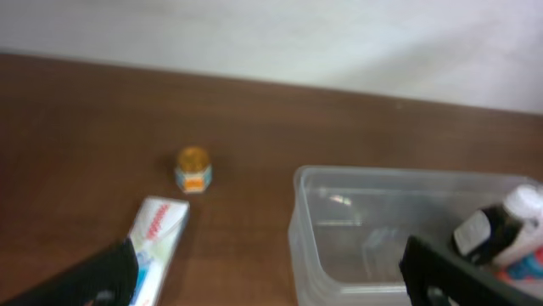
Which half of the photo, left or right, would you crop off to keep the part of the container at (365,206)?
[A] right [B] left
B

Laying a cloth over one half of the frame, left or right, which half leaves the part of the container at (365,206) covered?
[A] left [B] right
B

